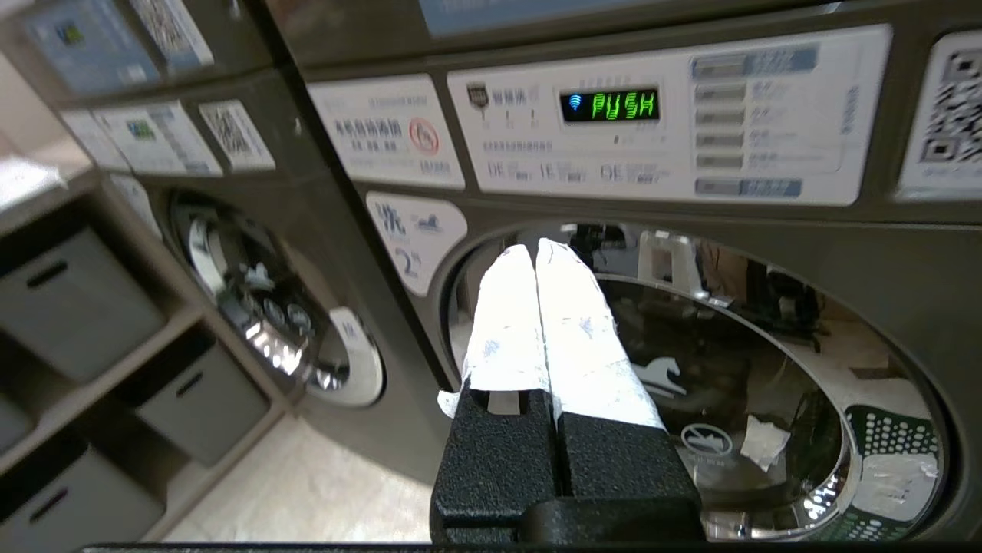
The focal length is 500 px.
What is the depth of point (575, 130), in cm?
38.0
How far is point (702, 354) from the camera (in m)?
0.480
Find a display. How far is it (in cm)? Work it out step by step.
Position in the image: (615, 104)
Edge pixels: (562, 107), (658, 103)
Apparent size = sqrt((658 - 562)^2 + (107 - 103)^2) = 96 px
True size: about 7.0 cm
Depth = focal length * true size / apparent size = 500 * 7.0 / 96 = 36.5 cm
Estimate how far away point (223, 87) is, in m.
0.595
